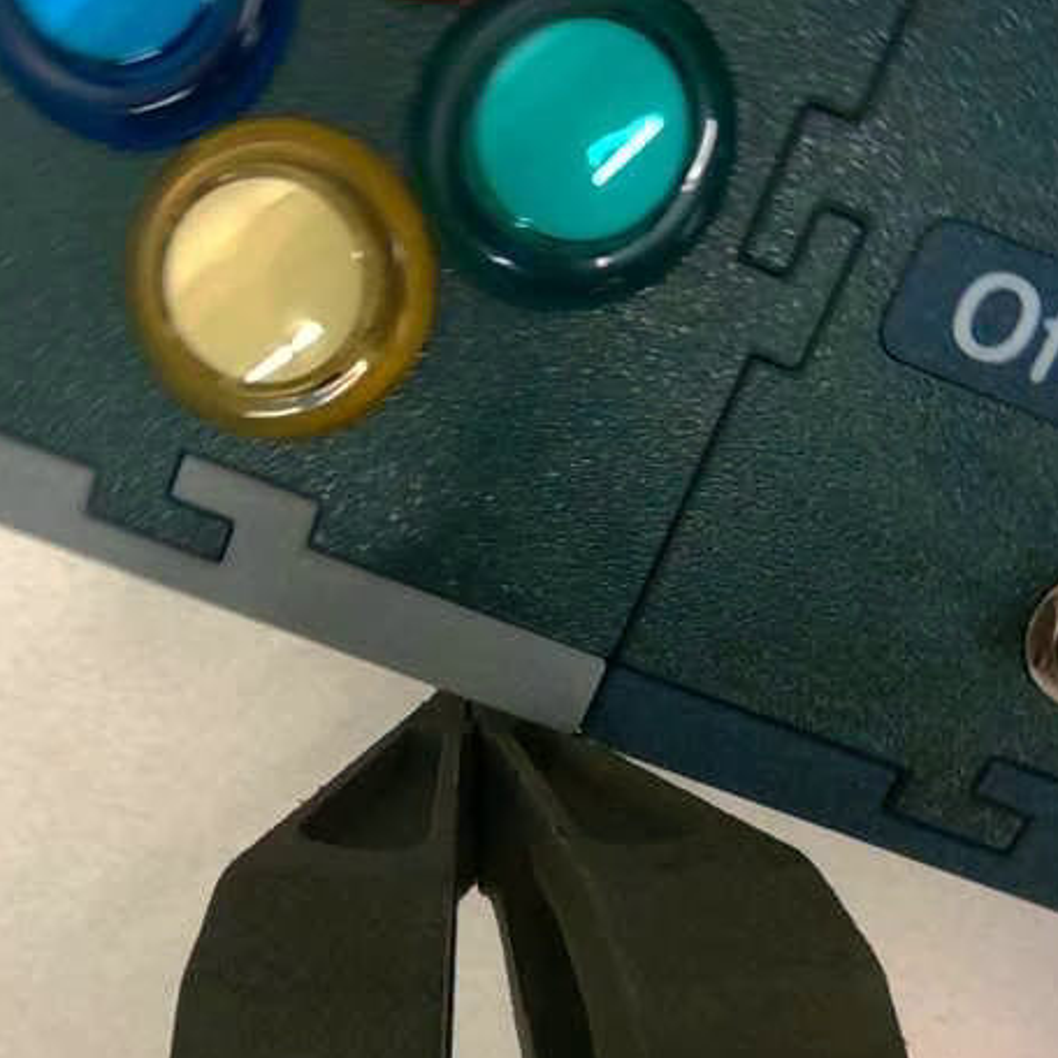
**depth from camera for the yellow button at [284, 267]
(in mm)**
104 millimetres.

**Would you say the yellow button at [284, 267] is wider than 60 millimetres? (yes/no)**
No.

